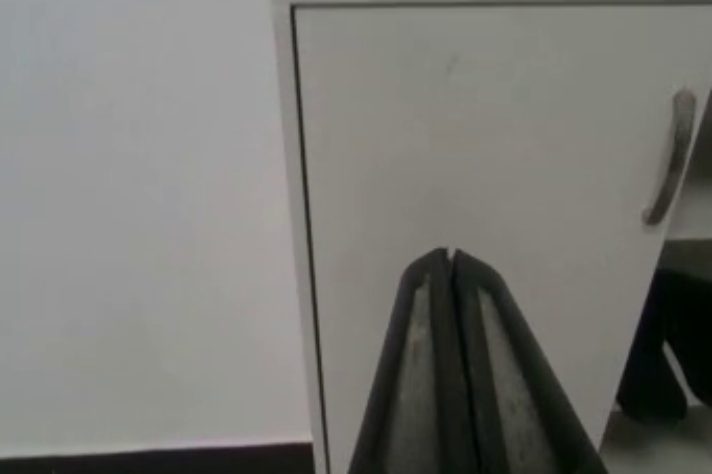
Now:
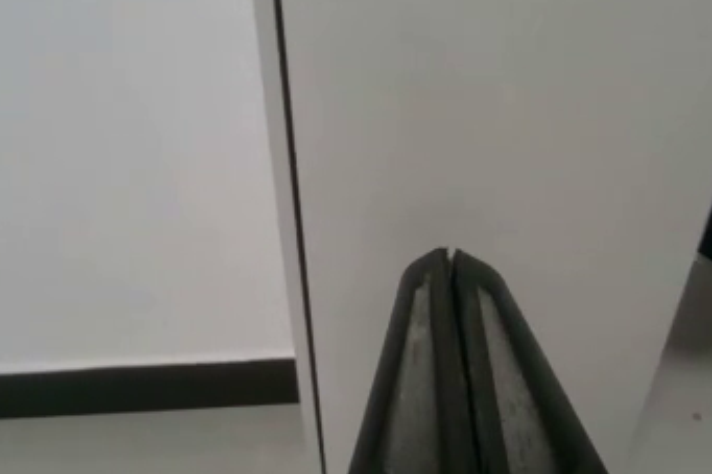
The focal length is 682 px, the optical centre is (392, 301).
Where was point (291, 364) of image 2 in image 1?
[305, 447]
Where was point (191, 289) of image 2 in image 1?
[226, 392]
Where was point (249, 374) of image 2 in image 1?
[268, 454]
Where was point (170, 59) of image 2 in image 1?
[219, 236]
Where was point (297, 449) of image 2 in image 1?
out of view
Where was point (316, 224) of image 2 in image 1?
[340, 428]
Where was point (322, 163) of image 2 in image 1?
[346, 397]
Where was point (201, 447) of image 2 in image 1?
out of view
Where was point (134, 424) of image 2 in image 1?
out of view
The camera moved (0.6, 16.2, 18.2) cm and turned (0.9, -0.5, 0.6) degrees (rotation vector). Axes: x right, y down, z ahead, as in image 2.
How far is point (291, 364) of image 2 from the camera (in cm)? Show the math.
Same point in image 1: (305, 447)
Lens distortion: small
With the camera's turn undone = (305, 447) rotated by (-0.9, 0.5, -0.6) degrees = (312, 459)
Parallax in y = 459 - 364 = 95 px
Pixels from centre = 459 - 301 = 158 px
Depth = (focal length × move down - pixels from centre × move ahead) / parallax = (682 × 16.2 - 158 × 18.2) / 95 = (11048.4 - 2875.6) / 95 = 8172.8 / 95 = 86.0 cm
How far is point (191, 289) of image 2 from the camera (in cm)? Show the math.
Same point in image 1: (226, 392)
Lens distortion: small
With the camera's turn undone = (226, 392) rotated by (-0.9, 0.5, -0.6) degrees = (233, 404)
Parallax in y = 404 - 289 = 115 px
Pixels from centre = 404 - 301 = 103 px
Depth = (focal length × move down - pixels from centre × move ahead) / parallax = (682 × 16.2 - 103 × 18.2) / 115 = (11048.4 - 1874.6) / 115 = 9173.8 / 115 = 79.8 cm
